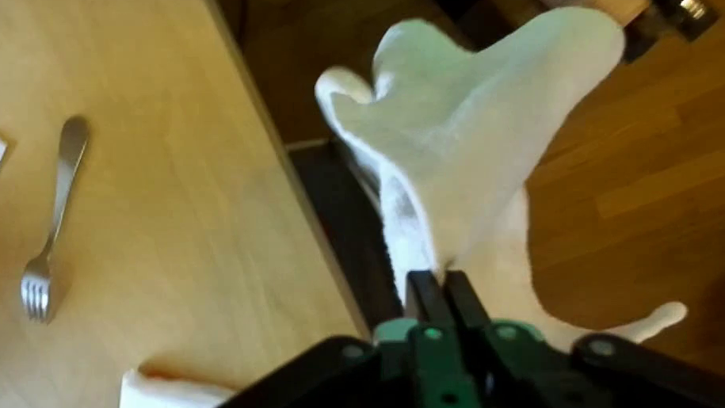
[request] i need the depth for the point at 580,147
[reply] 121.6 cm
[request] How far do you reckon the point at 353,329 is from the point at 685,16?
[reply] 35.1 cm
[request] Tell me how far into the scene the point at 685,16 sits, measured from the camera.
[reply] 40.2 cm
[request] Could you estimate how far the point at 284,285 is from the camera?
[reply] 53.0 cm
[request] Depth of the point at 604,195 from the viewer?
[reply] 123.0 cm
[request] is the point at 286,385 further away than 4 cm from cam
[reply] yes
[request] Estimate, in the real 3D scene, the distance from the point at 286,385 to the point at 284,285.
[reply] 43.0 cm
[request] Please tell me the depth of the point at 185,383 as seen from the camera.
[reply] 55.1 cm
